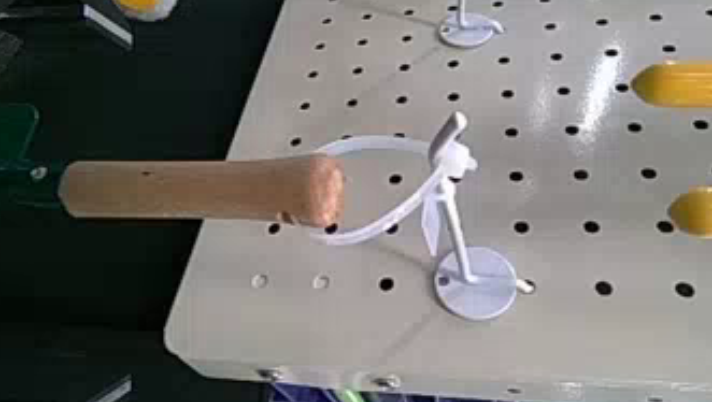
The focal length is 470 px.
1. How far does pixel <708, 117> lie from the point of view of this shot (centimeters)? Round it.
Estimated at 22 centimeters.
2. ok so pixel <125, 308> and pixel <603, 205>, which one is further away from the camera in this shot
pixel <125, 308>
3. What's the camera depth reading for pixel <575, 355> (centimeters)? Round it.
It's about 17 centimeters away.
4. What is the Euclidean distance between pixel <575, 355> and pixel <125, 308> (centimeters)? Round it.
My estimate is 21 centimeters.
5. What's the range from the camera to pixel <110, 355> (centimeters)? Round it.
That's 21 centimeters.
